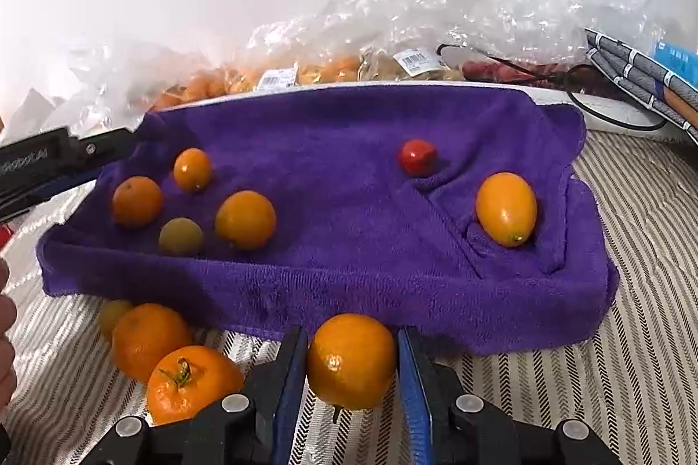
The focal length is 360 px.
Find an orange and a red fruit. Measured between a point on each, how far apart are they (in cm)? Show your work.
Orange: at (507, 208), depth ≈ 15.7 cm
Red fruit: at (417, 155), depth ≈ 21.4 cm
Gap in the image plane ≈ 5.0 cm
Depth gap = 21.4 - 15.7 = 5.7 cm
Distance = √(gap in the image plane² + depth gap²) = √(5.0² + 5.7²) = 7.6 cm
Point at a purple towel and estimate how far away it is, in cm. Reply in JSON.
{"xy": [391, 246], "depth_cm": 18.6}
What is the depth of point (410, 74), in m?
0.31
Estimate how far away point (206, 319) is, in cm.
16.1
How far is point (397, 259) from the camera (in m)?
0.18
